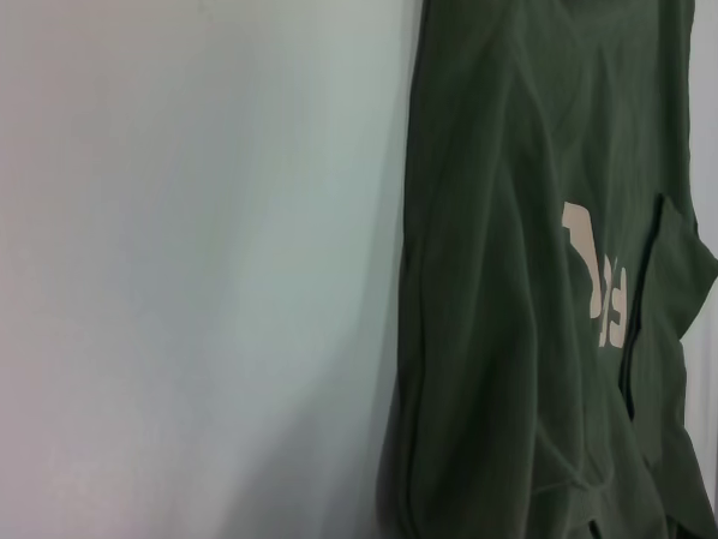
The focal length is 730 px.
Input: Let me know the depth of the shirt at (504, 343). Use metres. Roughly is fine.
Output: 0.21m
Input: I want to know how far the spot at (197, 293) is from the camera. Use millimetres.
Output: 133mm
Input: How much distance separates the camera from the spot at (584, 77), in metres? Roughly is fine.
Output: 0.32m
